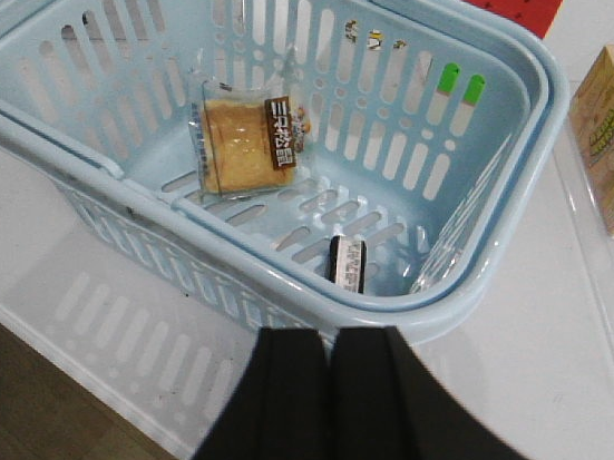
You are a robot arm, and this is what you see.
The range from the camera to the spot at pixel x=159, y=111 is 47 cm.
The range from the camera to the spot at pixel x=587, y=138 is 51 cm.
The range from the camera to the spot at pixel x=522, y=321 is 43 cm.
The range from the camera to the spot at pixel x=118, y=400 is 39 cm.
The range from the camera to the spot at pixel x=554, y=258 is 47 cm.
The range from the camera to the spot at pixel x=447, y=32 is 35 cm.
